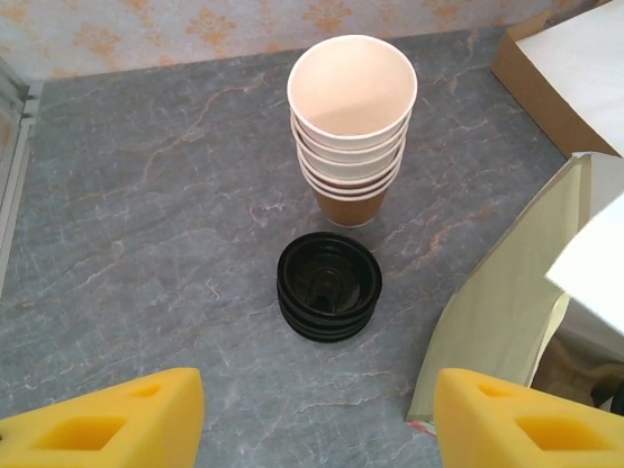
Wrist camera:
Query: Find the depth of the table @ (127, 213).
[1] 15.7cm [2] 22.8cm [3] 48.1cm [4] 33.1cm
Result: [3]
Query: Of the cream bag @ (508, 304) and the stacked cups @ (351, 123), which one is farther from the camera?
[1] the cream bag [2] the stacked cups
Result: [2]
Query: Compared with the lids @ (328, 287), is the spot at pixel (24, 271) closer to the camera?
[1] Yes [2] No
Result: [2]
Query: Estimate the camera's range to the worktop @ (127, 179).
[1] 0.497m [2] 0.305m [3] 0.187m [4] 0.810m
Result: [1]
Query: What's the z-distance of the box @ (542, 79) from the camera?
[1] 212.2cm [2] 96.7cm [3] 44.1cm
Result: [3]
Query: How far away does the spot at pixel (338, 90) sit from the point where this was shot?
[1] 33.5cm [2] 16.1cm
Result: [1]
